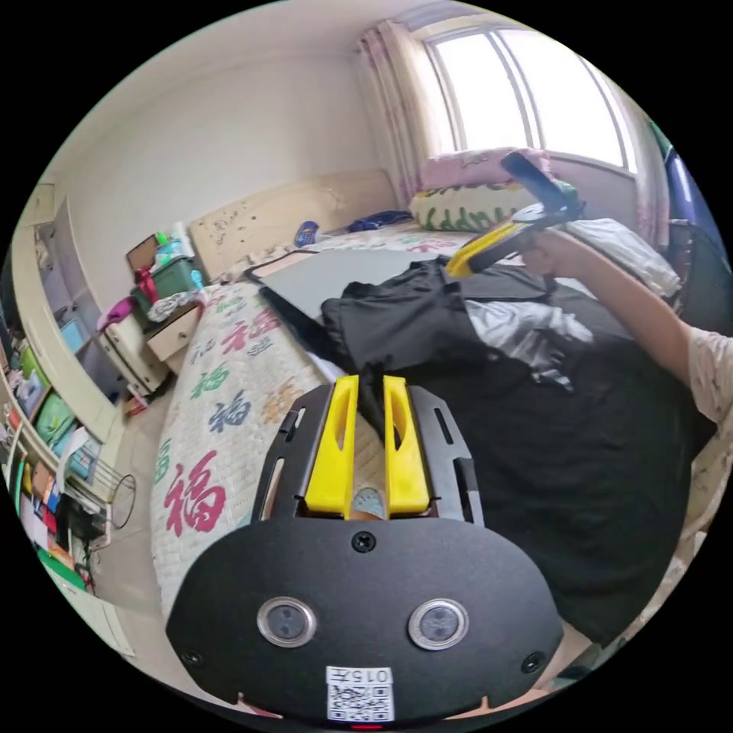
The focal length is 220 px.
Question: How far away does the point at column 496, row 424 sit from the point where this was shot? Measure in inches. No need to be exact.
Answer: approximately 8 inches

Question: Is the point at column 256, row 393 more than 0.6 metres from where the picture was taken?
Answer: nope

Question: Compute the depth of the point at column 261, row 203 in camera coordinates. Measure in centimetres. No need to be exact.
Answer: approximately 159 centimetres

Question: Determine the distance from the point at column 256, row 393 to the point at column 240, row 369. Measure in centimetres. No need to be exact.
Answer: approximately 13 centimetres

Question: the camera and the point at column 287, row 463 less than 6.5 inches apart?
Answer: yep

